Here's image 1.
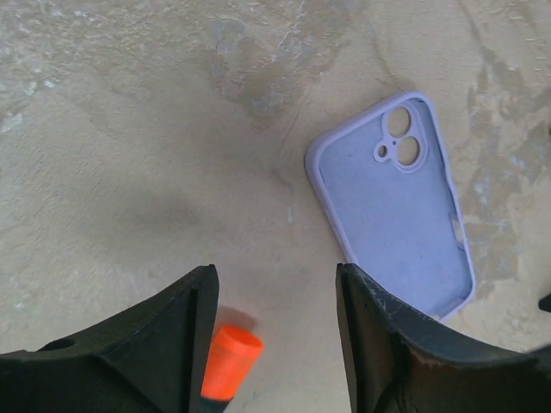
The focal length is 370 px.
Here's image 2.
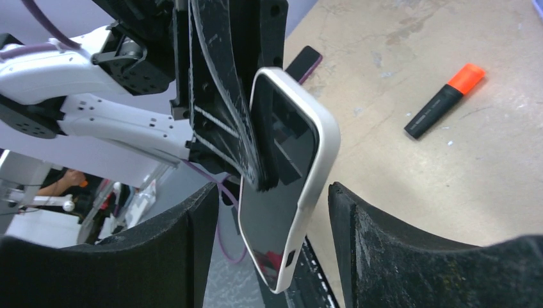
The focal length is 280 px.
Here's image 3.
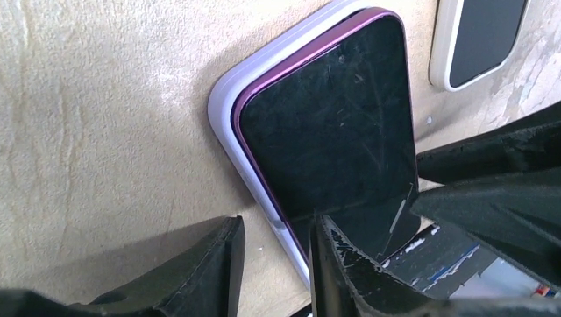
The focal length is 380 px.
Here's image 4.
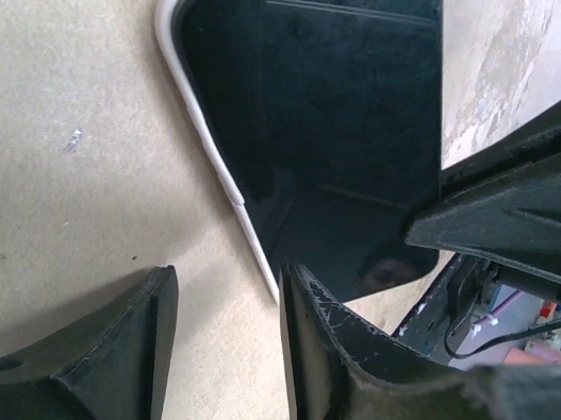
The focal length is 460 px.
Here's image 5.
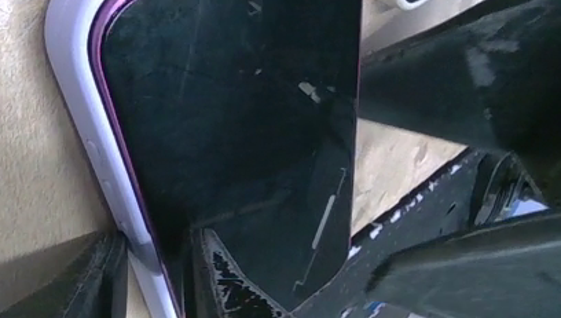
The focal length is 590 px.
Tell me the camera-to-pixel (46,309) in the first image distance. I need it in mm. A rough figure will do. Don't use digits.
one hundred sixty millimetres

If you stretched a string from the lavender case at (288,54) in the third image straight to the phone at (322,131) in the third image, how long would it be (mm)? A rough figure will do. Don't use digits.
thirty millimetres

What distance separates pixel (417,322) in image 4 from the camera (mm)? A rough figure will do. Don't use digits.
three hundred sixty-four millimetres

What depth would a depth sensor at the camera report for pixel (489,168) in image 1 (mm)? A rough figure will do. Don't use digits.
two hundred thirty-four millimetres

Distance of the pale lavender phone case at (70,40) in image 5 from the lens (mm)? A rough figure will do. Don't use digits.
ninety-eight millimetres

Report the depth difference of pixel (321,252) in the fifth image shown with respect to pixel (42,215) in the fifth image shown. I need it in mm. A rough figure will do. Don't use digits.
seventy-seven millimetres

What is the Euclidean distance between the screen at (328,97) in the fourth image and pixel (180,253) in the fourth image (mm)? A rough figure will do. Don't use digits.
seventy-one millimetres

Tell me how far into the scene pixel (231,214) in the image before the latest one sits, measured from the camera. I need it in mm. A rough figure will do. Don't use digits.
one hundred sixty-nine millimetres

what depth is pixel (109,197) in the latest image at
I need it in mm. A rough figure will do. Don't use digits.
one hundred twenty-nine millimetres

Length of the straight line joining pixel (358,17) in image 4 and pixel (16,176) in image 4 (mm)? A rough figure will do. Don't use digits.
ninety-eight millimetres

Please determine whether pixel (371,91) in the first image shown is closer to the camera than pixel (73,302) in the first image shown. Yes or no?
no

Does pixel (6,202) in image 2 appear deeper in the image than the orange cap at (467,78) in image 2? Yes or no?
yes

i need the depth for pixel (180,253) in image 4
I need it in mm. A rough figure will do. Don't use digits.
one hundred fifty-five millimetres

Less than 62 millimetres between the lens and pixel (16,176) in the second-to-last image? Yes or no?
no

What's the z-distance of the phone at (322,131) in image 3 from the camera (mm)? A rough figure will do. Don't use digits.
one hundred thirty-seven millimetres

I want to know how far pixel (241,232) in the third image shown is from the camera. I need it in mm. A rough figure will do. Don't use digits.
one hundred thirty-five millimetres

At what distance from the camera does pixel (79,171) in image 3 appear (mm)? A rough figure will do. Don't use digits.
one hundred eight millimetres

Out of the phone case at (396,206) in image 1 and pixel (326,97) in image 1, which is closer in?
pixel (326,97) in image 1

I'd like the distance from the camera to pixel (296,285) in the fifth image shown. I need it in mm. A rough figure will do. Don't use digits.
two hundred one millimetres

